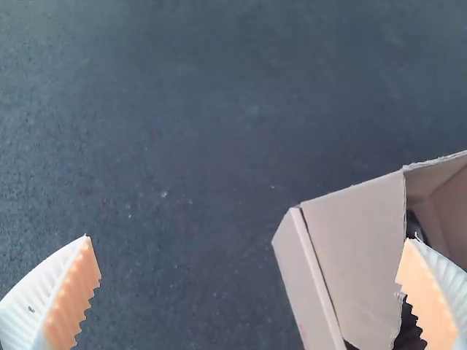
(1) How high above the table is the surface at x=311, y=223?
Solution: approx. 0.094 meters
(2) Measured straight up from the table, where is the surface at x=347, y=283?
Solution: approx. 0.105 meters
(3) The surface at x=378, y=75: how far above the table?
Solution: approx. 0.000 meters
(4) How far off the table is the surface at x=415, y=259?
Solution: approx. 0.215 meters
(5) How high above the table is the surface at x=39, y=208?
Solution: approx. 0.000 meters
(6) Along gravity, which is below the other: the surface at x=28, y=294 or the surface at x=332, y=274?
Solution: the surface at x=332, y=274
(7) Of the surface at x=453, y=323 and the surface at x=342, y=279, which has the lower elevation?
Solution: the surface at x=342, y=279
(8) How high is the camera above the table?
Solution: approx. 0.324 meters
